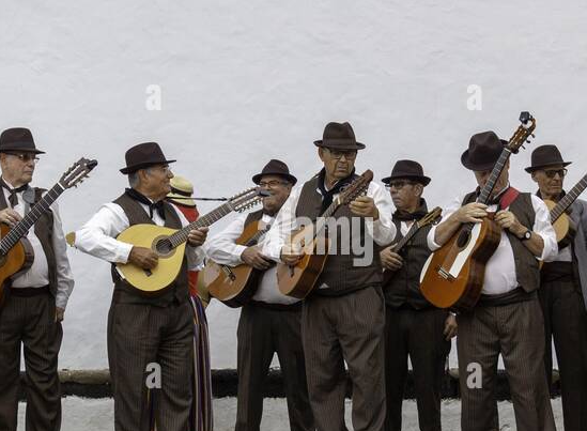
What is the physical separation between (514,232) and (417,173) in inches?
60.3

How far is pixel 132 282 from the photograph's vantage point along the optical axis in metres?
7.41

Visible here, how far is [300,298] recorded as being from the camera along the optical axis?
771 centimetres

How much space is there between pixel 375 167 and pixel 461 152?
0.76 metres

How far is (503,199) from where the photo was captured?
25.2 feet

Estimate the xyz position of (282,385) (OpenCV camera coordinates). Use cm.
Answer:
(-8, 129, 975)

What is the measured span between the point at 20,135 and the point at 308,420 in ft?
8.90

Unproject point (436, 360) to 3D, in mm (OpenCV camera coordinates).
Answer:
(973, 987, 8709)

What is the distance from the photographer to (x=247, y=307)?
8860 millimetres

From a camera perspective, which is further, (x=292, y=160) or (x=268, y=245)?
(x=292, y=160)

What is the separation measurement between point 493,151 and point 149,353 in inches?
93.9

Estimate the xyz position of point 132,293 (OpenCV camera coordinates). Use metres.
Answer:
(-0.93, 0.45, 7.44)

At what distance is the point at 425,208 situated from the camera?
30.1 feet

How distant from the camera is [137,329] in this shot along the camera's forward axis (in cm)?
745

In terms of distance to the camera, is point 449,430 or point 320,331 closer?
point 320,331

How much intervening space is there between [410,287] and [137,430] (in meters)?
2.22

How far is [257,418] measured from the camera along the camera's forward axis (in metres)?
8.72

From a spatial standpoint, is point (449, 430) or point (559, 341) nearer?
point (559, 341)

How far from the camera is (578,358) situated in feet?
27.4

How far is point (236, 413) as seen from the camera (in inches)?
373

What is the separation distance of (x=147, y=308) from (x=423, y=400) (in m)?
2.30
